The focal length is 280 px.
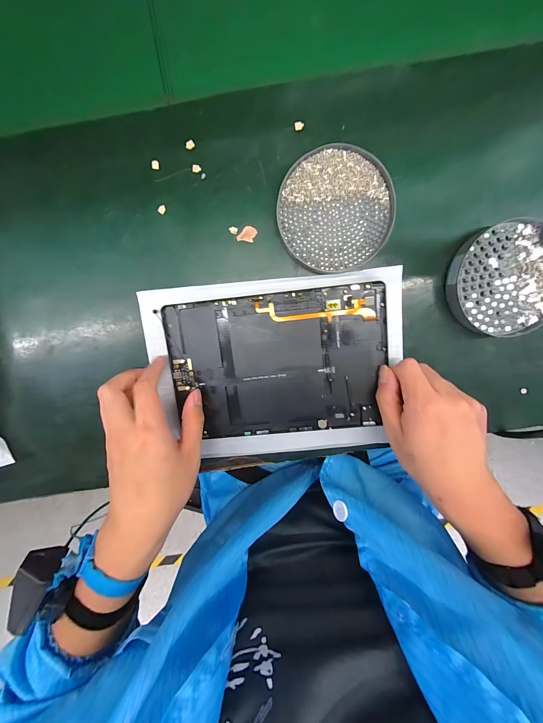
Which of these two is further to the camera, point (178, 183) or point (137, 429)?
point (178, 183)

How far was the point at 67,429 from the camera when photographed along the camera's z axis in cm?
33.9

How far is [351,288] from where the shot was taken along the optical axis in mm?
293

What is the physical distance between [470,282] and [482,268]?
17 mm

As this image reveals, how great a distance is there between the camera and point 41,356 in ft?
1.047

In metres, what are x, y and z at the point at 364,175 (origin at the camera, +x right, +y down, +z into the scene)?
(0.091, -0.183, 0.277)

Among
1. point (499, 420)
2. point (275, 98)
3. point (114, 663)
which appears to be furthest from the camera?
point (499, 420)

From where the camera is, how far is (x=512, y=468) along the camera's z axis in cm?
121.4

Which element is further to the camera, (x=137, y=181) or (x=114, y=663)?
(x=137, y=181)

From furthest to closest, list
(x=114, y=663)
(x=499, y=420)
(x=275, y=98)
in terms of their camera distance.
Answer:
(x=499, y=420) > (x=275, y=98) > (x=114, y=663)

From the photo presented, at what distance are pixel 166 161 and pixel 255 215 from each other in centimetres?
10.2

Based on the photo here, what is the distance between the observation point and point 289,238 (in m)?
0.290

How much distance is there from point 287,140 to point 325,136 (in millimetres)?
37

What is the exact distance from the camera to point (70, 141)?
27.8 cm

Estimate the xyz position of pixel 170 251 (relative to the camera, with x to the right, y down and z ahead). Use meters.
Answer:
(-0.108, -0.118, 0.302)

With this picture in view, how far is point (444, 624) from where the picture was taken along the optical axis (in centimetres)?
20.4

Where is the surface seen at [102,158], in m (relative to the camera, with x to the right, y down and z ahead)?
(-0.168, -0.202, 0.281)

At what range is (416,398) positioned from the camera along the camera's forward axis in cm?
26.3

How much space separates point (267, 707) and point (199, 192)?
0.410 meters

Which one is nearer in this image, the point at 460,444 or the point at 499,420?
the point at 460,444

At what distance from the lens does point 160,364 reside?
291 millimetres

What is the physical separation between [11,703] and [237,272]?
1.444 ft

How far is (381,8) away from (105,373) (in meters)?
0.488
